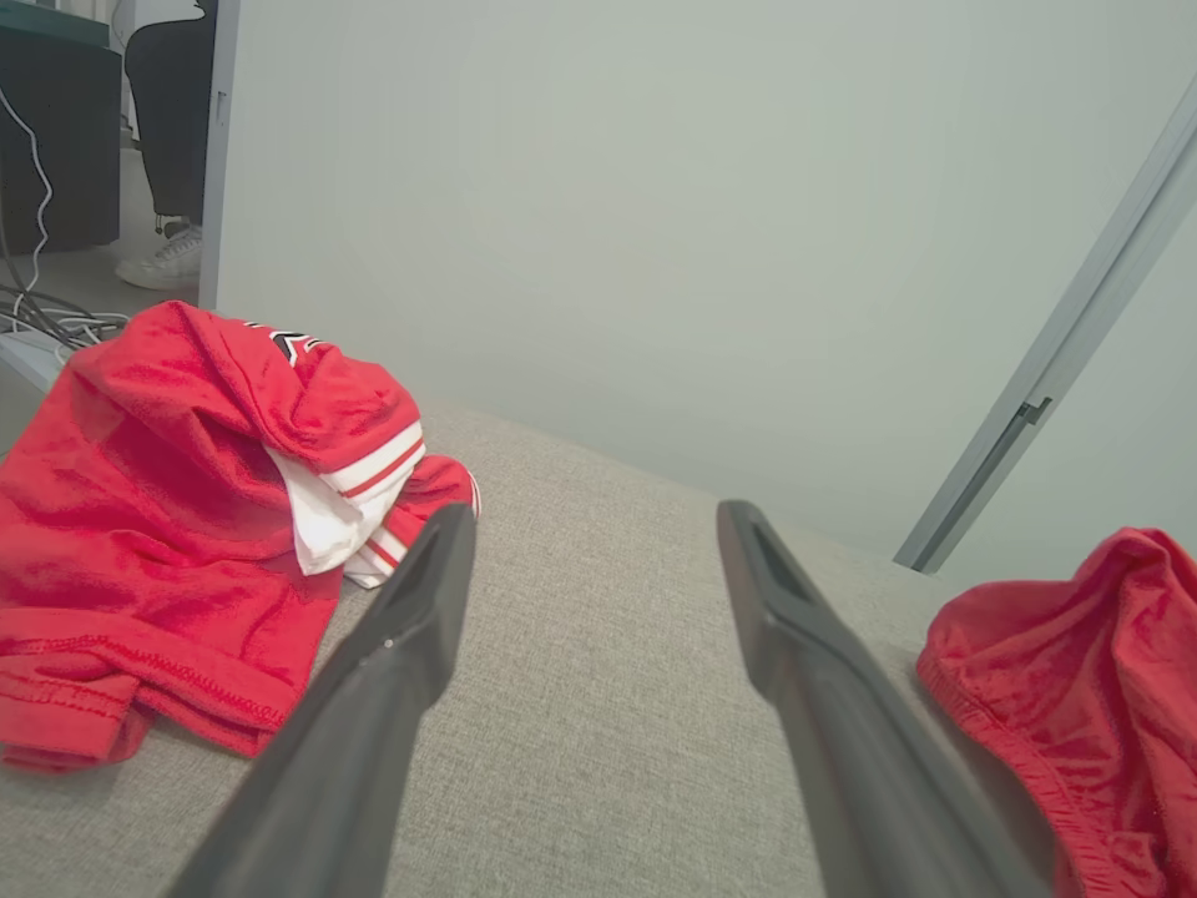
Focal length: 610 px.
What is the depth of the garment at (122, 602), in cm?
21.7
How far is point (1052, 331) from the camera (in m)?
0.664
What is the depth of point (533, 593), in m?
0.301
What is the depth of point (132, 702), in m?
0.188
